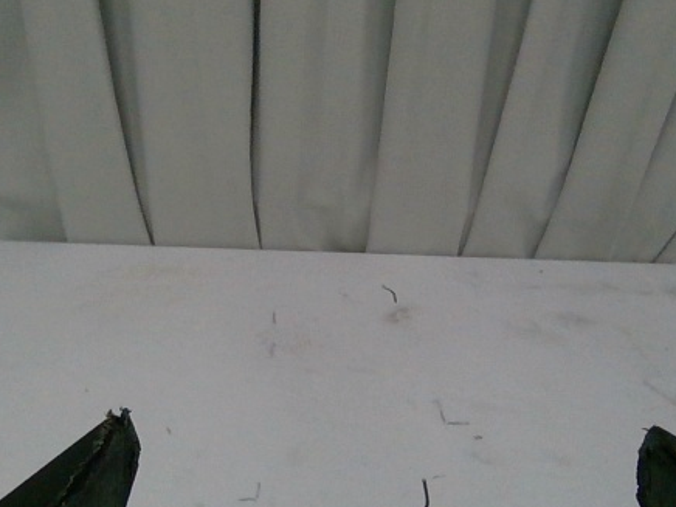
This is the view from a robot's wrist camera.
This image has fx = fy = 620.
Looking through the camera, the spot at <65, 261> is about 66.2 cm away.
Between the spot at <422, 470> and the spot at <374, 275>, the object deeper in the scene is the spot at <374, 275>.
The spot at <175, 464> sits 41.9 cm from the camera.
